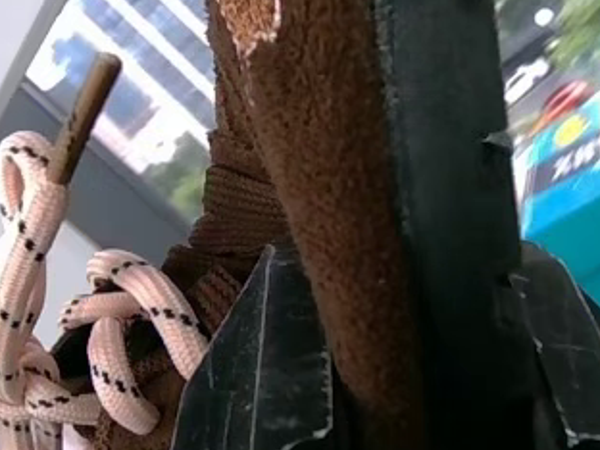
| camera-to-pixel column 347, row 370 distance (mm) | 65 |
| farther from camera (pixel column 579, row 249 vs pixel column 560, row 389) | pixel column 579, row 249 |
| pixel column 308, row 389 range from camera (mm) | 64 |
